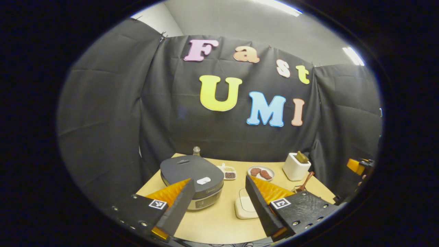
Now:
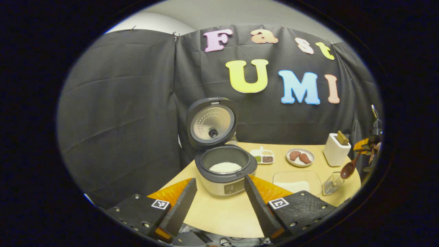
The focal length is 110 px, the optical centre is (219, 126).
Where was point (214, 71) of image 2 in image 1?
[187, 83]
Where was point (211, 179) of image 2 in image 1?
hidden
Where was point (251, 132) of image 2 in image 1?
[213, 149]
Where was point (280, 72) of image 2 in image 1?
[250, 93]
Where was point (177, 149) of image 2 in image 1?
[137, 160]
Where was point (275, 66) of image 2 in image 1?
[248, 86]
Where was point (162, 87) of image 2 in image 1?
[131, 90]
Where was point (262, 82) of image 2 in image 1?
[231, 101]
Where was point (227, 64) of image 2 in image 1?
[201, 78]
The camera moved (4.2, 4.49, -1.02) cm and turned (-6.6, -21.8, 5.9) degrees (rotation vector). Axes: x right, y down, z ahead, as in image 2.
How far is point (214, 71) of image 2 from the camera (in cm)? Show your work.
Match in image 1: (187, 83)
Lens distortion: too large to triangulate
Depth by eye ≈ 85.5 cm
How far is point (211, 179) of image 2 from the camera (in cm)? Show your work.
Match in image 1: hidden, so can't triangulate
Depth by eye ≈ 33.8 cm
